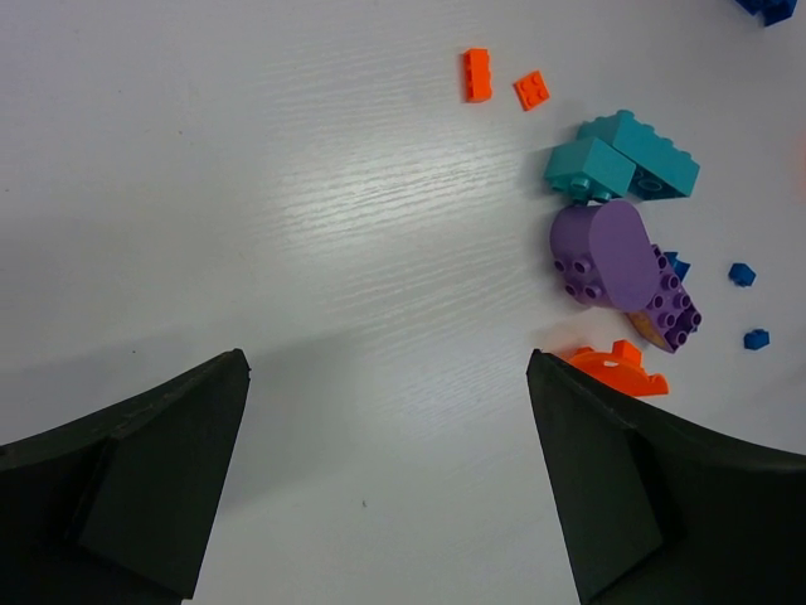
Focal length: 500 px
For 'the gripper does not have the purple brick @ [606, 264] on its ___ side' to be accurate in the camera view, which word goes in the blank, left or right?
left
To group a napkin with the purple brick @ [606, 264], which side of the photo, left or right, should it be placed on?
right
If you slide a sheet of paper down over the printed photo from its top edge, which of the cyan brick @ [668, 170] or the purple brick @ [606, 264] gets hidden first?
the cyan brick
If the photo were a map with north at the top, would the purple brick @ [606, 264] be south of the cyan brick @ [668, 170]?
yes
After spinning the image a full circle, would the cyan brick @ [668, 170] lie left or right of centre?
right
